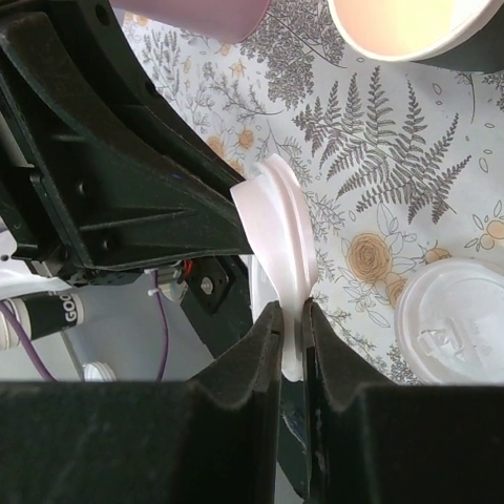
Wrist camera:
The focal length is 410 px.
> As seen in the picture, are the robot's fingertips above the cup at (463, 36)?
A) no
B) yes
A) no
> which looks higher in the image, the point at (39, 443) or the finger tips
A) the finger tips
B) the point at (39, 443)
A) the finger tips
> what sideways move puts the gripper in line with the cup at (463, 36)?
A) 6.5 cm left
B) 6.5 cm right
B) 6.5 cm right
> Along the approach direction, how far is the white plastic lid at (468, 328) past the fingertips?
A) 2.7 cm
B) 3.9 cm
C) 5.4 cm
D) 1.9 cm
C) 5.4 cm
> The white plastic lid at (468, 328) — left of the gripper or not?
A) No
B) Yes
A) No
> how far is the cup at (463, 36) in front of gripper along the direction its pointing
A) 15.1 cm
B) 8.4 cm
B) 8.4 cm
